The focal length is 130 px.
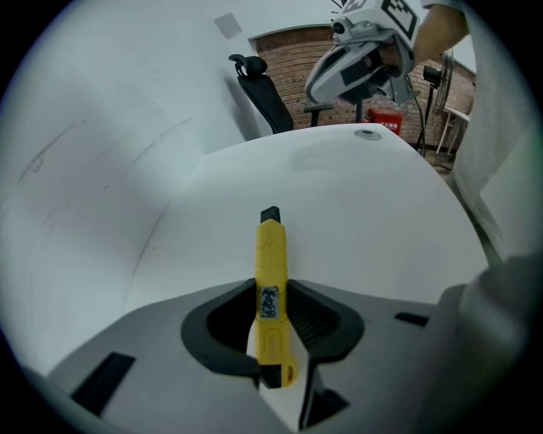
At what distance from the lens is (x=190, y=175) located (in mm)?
352

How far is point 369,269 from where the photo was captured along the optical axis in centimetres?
10.4

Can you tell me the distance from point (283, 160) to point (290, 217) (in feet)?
0.466

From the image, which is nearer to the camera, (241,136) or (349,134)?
(349,134)

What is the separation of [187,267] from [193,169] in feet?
1.106

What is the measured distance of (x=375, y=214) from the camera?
0.133 metres

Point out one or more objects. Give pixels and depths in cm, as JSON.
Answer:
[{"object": "knife", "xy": [270, 255], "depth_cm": 10.8}]

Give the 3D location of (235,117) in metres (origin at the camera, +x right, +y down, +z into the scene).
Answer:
(-0.225, -0.630, 0.672)

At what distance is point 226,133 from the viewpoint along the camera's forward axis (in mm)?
579

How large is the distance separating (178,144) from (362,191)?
1.576ft

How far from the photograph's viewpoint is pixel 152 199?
242 millimetres

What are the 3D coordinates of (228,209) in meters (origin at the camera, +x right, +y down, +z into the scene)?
(-0.071, -0.012, 0.206)

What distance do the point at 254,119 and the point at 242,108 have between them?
26.4 cm

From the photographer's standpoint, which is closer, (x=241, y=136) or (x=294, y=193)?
(x=294, y=193)

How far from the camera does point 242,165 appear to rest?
282mm

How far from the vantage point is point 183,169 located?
0.337m

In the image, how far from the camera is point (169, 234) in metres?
0.217

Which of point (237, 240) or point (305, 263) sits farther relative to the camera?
point (237, 240)
